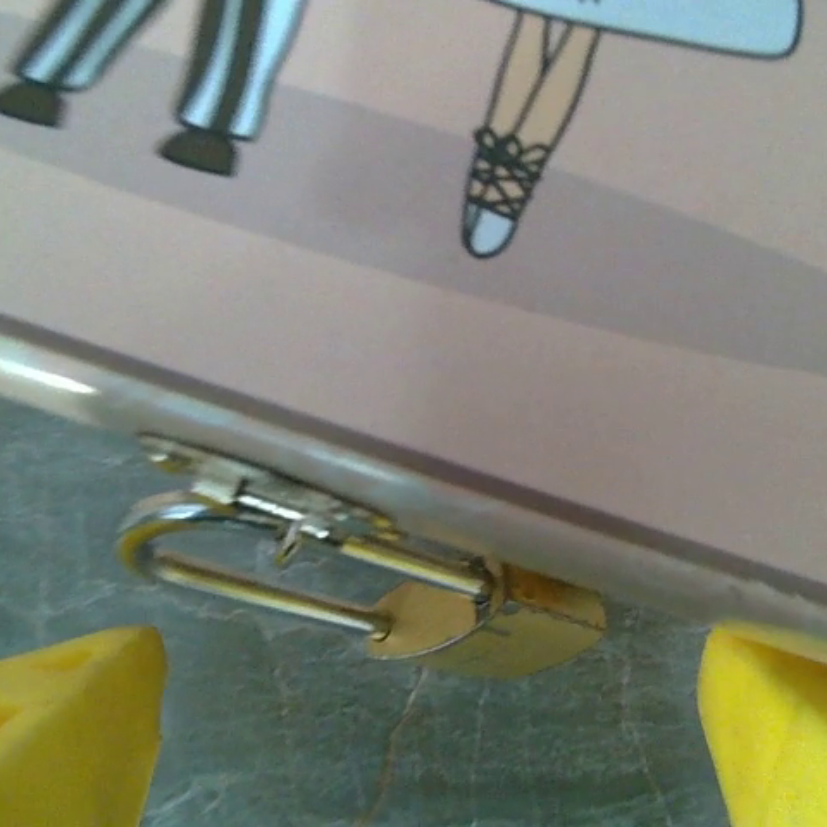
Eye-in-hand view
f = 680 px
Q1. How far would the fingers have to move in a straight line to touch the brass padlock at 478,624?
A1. Looks like 0.8 centimetres.

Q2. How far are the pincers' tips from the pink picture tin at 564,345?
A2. Close to 5.8 centimetres.

